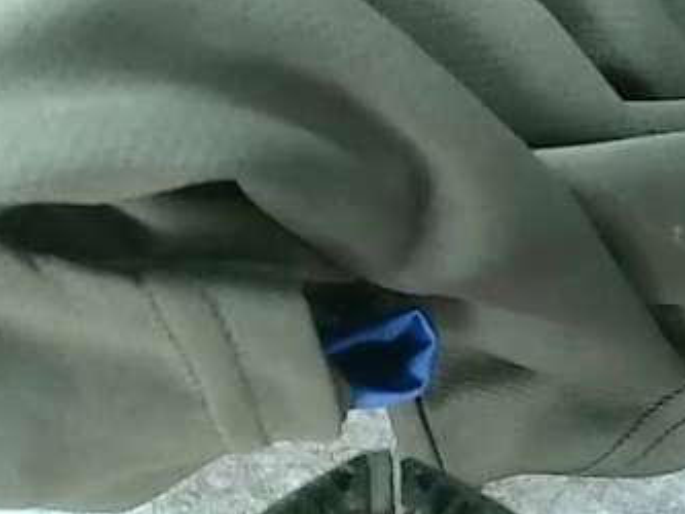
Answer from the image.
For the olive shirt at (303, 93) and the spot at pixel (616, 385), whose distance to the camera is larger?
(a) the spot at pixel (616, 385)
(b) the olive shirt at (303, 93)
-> a
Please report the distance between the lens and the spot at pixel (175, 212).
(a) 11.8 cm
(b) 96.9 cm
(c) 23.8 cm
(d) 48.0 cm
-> a
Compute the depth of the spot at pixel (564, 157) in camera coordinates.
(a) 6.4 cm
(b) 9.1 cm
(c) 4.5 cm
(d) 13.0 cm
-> d
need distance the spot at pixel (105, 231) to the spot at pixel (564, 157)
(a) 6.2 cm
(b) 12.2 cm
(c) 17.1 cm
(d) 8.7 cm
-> a
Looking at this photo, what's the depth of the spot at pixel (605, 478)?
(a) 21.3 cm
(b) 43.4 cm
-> a
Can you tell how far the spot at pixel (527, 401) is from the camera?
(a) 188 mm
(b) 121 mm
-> a
